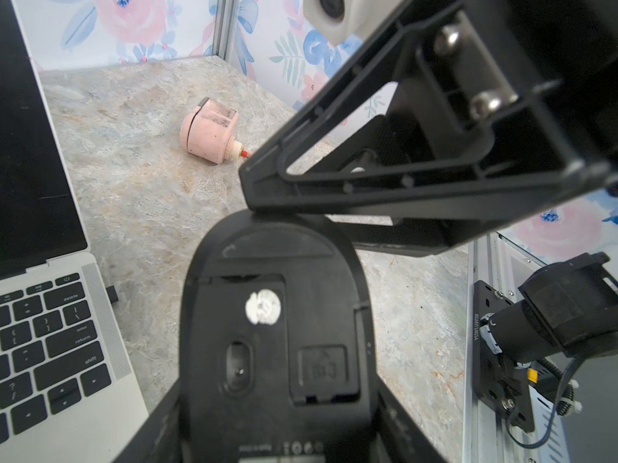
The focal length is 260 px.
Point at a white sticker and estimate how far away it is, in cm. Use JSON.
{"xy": [262, 306], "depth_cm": 7.5}
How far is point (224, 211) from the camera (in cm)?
36.0
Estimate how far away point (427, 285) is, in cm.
40.5
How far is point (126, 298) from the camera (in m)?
0.248
